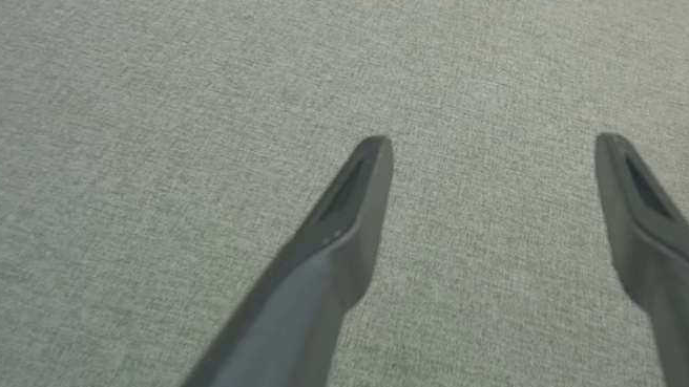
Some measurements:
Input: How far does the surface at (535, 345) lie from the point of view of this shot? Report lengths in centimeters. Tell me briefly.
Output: Looking through the camera, the surface at (535, 345) is about 17.8 centimeters away.
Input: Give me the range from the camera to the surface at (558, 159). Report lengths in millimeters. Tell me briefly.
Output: The estimated depth of the surface at (558, 159) from the camera is 213 millimeters.
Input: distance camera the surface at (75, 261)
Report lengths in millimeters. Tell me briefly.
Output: The z-distance from the camera to the surface at (75, 261) is 191 millimeters.
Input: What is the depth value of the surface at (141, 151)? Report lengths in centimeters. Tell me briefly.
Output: The estimated depth of the surface at (141, 151) from the camera is 21.1 centimeters.
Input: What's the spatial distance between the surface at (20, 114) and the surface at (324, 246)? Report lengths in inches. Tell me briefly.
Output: The surface at (20, 114) and the surface at (324, 246) are 7.1 inches apart.
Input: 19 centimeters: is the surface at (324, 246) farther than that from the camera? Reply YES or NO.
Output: NO
